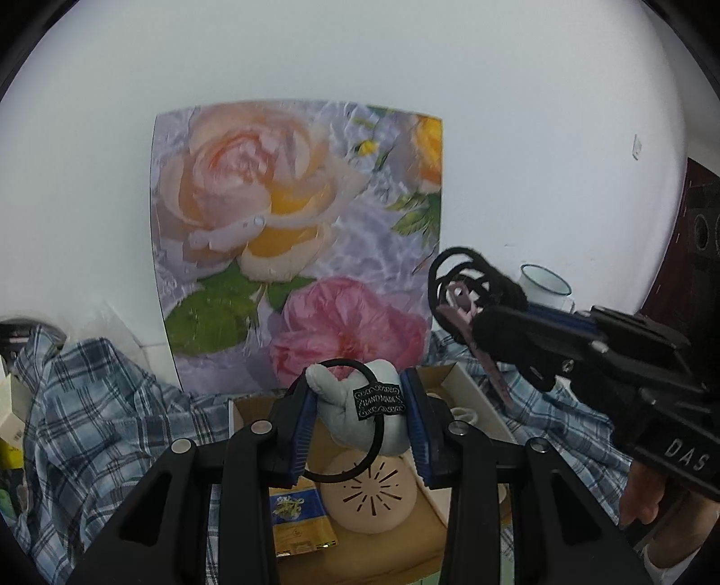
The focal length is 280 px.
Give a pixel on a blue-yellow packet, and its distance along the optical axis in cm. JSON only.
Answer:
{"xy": [297, 518], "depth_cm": 15.9}

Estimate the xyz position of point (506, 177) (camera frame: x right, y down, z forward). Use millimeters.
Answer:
(243, -209, 379)

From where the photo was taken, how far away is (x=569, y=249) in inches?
22.13

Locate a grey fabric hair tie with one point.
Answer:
(356, 405)

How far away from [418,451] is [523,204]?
0.503 m

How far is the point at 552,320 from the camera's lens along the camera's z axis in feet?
0.299

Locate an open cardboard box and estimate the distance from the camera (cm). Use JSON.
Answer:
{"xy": [464, 383], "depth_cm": 27.9}

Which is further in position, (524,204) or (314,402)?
(524,204)

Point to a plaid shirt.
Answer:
(99, 405)

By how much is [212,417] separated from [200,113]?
29.0cm

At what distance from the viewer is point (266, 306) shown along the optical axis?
25.6 centimetres

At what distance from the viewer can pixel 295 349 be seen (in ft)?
0.915

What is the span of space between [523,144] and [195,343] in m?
0.552

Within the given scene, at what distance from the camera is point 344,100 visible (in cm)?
24.4

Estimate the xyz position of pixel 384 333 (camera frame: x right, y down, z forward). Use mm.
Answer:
(27, 34, 305)

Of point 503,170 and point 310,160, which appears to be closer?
point 310,160

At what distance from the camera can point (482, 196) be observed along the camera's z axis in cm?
38.6

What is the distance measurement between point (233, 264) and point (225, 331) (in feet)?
0.220

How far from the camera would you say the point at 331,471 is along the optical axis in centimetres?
19.9

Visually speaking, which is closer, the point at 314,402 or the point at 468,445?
the point at 468,445

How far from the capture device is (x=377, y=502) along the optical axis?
0.180 meters

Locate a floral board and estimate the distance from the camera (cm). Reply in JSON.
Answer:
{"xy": [297, 243], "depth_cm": 24.7}
